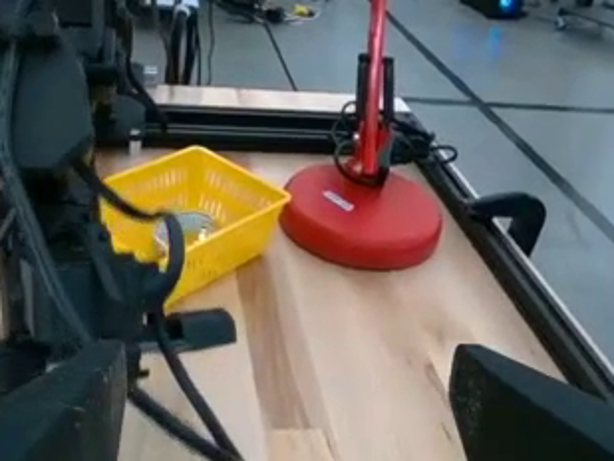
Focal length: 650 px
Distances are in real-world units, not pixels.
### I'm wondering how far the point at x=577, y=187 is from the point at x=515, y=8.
100.7 in

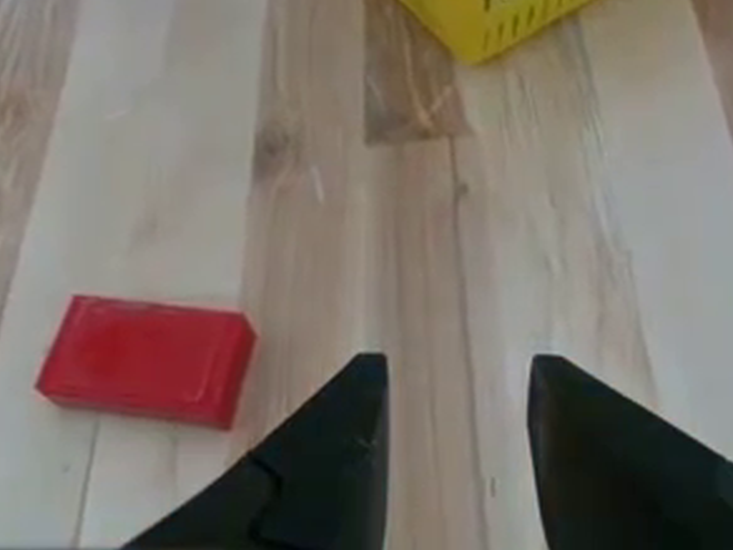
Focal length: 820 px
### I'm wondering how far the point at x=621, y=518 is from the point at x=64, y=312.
10.0 in

